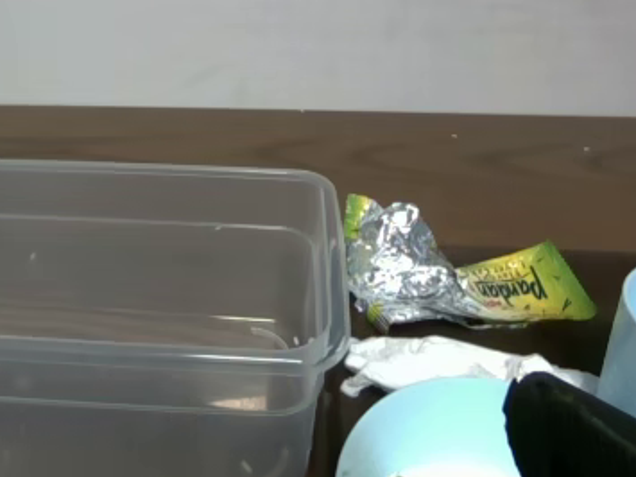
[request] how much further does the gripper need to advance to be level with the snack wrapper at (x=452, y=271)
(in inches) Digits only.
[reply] 8.8
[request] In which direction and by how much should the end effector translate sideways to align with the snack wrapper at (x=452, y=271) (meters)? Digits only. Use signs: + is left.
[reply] -0.131
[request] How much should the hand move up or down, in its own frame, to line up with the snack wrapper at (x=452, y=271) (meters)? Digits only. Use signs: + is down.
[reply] 0.119
